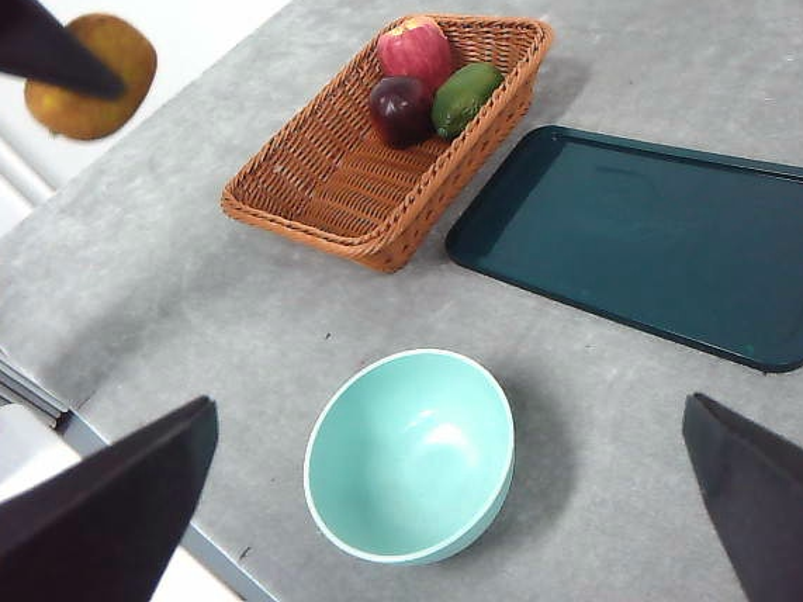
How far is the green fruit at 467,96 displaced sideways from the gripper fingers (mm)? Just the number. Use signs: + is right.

15

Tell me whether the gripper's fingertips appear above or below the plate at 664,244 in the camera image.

below

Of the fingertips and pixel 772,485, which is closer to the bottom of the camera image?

pixel 772,485

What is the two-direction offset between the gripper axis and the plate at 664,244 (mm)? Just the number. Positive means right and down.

149, 76

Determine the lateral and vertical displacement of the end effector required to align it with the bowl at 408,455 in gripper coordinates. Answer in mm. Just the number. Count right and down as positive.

-26, 178

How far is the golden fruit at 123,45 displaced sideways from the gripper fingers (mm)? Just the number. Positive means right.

-159

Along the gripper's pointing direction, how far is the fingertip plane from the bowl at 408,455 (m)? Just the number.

0.22

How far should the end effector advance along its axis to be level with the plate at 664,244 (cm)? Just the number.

31

